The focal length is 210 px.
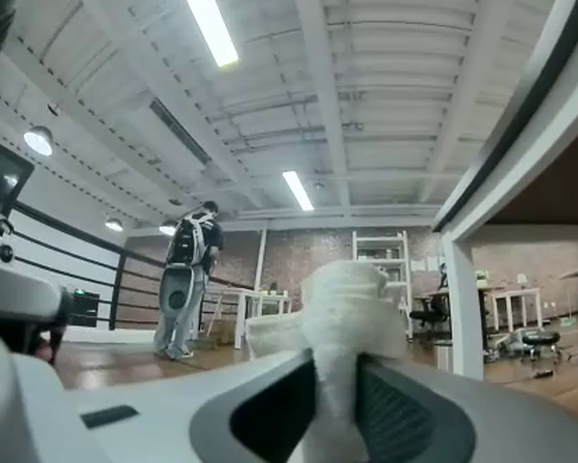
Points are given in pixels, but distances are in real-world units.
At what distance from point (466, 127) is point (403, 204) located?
6.210ft

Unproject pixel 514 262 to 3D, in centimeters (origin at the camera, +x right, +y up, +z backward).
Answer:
(469.8, -60.8, -287.4)

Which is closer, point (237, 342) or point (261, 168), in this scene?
point (237, 342)

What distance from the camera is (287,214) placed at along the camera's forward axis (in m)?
4.80

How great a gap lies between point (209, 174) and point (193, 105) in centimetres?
173.7

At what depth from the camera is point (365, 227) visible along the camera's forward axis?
440.7cm

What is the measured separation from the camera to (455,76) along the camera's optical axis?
5.364ft

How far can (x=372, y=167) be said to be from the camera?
344.9 centimetres

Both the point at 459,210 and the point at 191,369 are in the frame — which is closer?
the point at 459,210

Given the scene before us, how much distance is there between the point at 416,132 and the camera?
254.2 cm

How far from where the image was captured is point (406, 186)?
377.5 centimetres

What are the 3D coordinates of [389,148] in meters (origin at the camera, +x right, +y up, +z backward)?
(1.538, 1.342, -2.982)

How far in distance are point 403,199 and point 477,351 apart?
14.903ft

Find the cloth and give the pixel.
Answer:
(342, 351)

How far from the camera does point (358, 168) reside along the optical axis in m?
3.55

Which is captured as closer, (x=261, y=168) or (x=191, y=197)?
(x=261, y=168)

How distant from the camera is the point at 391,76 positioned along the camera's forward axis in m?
1.92

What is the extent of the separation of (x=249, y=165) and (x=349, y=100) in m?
2.17
